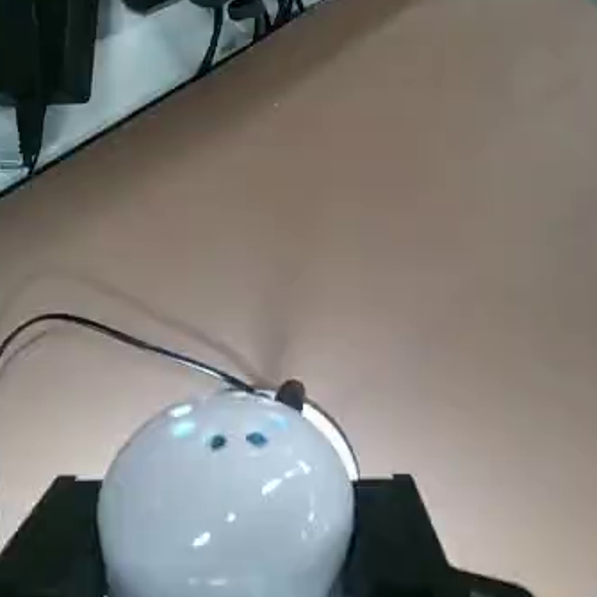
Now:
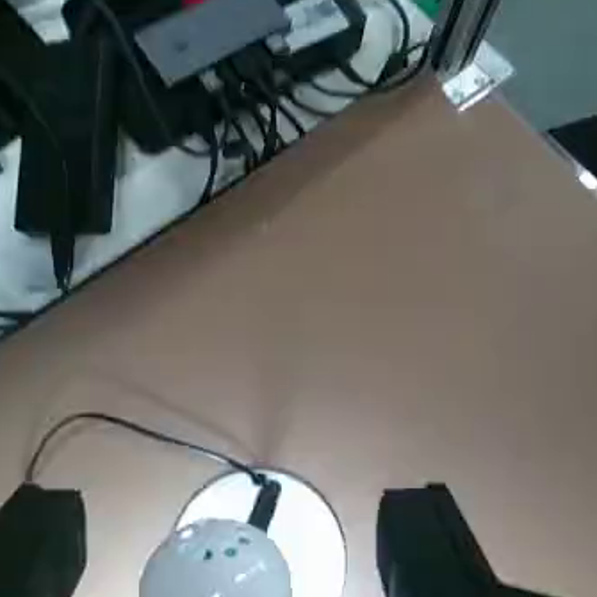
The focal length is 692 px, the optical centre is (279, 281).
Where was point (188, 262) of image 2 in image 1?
[181, 143]
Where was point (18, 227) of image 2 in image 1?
out of view
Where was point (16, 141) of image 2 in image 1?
out of view
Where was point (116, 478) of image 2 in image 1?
[90, 393]
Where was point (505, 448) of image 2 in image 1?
[545, 377]
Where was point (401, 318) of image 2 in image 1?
[433, 221]
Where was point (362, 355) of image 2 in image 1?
[385, 262]
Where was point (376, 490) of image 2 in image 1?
[395, 419]
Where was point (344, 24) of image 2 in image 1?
out of view
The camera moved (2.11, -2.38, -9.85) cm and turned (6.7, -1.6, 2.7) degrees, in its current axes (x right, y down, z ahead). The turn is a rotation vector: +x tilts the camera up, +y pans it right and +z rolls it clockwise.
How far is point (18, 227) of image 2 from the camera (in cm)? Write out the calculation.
In image 1: out of view, so can't triangulate
Depth ≈ 62.9 cm
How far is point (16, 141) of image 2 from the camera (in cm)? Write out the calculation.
In image 1: out of view, so can't triangulate
Depth ≈ 68.8 cm
